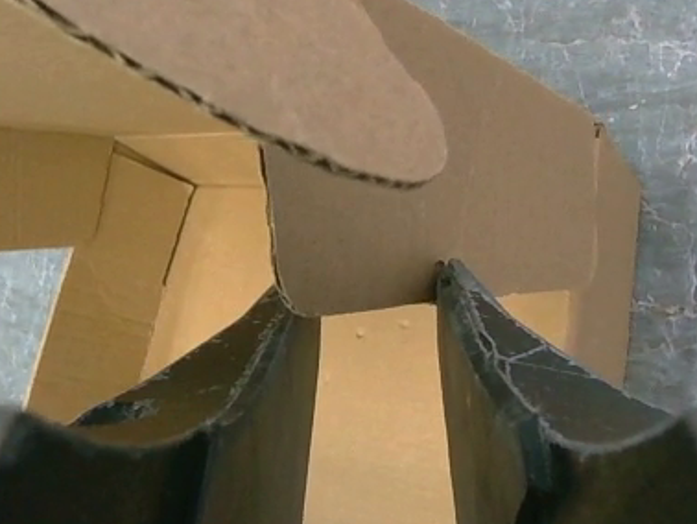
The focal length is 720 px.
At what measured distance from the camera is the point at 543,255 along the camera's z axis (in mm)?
201

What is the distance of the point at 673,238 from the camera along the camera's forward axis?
275 millimetres

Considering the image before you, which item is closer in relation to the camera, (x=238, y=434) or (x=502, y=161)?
(x=238, y=434)

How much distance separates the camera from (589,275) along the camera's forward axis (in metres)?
0.23

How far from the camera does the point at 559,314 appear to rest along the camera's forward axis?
235mm

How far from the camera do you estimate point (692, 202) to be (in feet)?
0.90

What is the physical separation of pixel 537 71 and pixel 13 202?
0.24 metres

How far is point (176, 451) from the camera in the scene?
0.05 m

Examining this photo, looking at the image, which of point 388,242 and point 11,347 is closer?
point 388,242

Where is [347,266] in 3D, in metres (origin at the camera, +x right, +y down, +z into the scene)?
(0.000, 0.001, 0.127)

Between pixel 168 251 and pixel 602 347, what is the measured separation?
24.7cm

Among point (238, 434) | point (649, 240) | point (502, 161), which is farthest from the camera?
point (649, 240)

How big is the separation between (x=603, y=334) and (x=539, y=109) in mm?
97

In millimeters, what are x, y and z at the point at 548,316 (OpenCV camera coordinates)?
(67, 18, 241)

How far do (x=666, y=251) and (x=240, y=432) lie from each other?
0.815ft

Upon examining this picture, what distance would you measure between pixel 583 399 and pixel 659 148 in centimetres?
23.8

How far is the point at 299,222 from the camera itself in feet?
0.38

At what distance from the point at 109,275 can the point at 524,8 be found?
248 mm

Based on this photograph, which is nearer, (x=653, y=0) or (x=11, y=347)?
(x=653, y=0)

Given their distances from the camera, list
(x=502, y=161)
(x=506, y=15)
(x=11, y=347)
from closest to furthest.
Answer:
(x=502, y=161)
(x=506, y=15)
(x=11, y=347)

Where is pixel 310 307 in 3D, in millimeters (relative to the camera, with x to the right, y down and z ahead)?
(-6, 7, 119)

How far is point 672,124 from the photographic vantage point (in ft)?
0.94

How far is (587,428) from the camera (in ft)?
0.23
